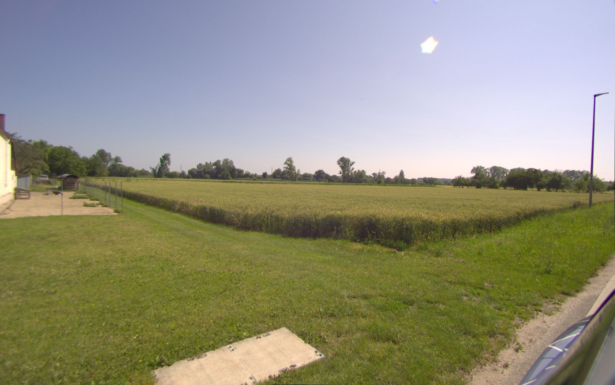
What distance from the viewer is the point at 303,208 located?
12.2 m

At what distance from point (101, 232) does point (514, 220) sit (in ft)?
48.3

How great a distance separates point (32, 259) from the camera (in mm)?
6565

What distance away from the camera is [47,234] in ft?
33.0

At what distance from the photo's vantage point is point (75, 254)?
23.4ft

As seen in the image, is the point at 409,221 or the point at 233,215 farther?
the point at 233,215

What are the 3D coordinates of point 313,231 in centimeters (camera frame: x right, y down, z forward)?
(32, 131, 1026)

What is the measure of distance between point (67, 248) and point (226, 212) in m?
7.52

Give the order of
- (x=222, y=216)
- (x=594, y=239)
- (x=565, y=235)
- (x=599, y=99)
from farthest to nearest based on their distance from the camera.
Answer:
(x=599, y=99), (x=222, y=216), (x=565, y=235), (x=594, y=239)

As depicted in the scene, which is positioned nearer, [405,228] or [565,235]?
[405,228]

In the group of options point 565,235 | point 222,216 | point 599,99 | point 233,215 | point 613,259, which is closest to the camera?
point 613,259

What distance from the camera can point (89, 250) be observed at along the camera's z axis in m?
7.73

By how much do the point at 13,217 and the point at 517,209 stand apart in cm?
2280

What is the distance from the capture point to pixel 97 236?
10.2 m

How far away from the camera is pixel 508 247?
23.2 feet

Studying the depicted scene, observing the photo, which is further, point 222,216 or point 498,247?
point 222,216

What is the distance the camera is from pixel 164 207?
2281 cm

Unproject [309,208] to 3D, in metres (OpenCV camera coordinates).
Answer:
(0.23, 0.73, 12.19)

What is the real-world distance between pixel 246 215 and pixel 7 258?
323 inches

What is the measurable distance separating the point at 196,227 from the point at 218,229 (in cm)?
96

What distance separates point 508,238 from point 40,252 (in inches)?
463

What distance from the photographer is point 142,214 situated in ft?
58.9

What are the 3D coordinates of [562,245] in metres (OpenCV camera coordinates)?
(5.95, 1.24, 7.29)
